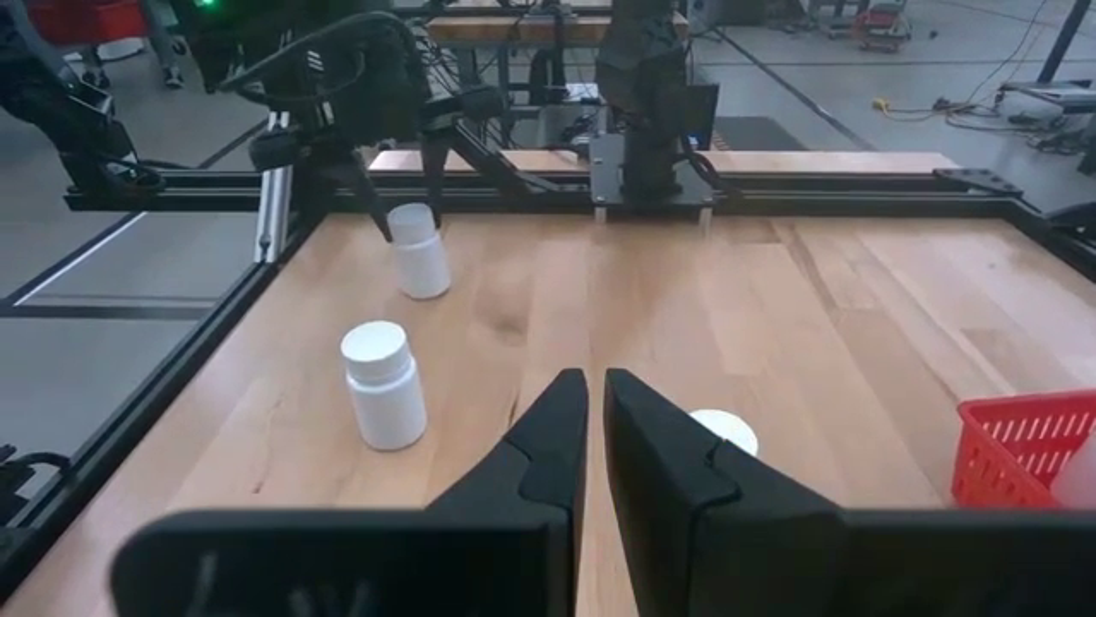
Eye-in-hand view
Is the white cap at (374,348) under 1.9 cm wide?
no
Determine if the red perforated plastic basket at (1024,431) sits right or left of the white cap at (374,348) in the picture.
right
